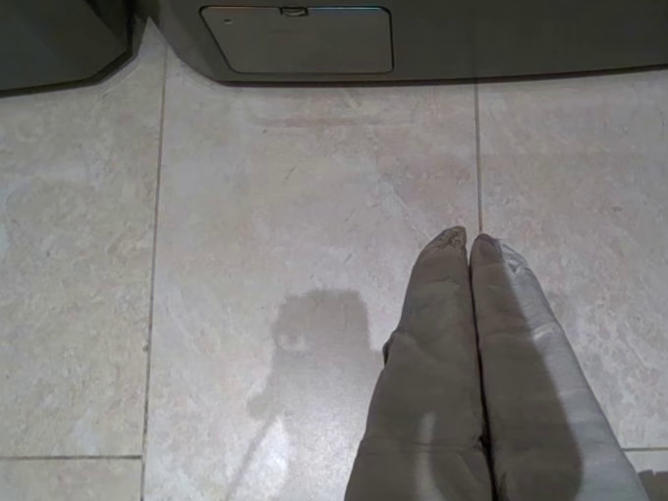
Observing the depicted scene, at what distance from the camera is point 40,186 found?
711 mm

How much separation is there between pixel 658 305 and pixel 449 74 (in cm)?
31.1

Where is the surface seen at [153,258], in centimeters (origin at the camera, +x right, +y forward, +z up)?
(-17.9, 68.0, -0.9)

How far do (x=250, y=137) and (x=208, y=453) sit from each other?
323 millimetres

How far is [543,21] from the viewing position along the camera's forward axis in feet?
1.858

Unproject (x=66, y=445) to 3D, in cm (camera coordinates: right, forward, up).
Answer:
(-26.0, 65.3, -19.2)

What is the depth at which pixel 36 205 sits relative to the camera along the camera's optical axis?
2.321 feet

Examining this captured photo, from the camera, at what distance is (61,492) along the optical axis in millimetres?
644

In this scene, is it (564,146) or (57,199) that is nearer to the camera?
(564,146)

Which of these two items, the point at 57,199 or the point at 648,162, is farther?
the point at 57,199

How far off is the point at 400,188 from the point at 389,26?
16.0 cm

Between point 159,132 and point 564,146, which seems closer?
point 564,146

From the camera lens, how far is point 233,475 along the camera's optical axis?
0.623 metres

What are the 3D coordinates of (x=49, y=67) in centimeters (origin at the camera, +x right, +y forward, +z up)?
(-27.5, 68.2, 17.8)

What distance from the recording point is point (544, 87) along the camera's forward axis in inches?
26.41

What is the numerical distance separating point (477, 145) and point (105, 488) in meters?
0.503

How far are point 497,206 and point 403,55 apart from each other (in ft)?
0.569

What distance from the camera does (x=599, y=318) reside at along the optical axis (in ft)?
1.999

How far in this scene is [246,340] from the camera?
2.131ft

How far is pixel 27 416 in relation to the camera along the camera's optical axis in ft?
2.179

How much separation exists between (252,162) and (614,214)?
374 mm
